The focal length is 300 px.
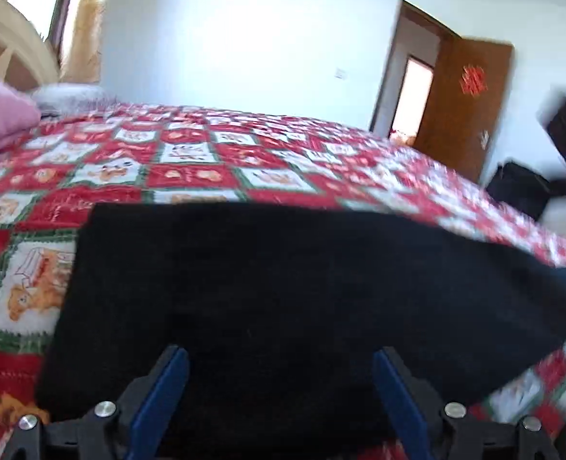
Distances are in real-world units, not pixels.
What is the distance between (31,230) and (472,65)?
3400 mm

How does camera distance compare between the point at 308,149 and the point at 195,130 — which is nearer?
the point at 195,130

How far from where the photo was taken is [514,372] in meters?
0.148

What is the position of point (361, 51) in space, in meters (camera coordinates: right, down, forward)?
(0.705, -1.661, 2.286)

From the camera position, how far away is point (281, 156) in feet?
1.585

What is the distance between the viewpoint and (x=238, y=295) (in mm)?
135

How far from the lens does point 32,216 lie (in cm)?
17.1

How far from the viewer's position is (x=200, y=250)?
0.488 feet

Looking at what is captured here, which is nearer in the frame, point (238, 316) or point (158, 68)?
point (238, 316)

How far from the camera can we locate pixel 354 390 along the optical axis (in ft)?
0.366

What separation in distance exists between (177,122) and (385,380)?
737 millimetres

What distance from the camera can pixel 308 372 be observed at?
0.370ft

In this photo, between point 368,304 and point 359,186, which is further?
point 359,186

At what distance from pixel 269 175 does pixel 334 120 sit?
2.437 metres

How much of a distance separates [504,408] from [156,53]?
2.537 m

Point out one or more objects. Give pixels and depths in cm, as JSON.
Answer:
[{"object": "brown door", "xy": [466, 98], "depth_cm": 234.7}]

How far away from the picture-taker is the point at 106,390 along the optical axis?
0.081 meters

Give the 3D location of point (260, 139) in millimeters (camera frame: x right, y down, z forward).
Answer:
(-46, -187, 588)
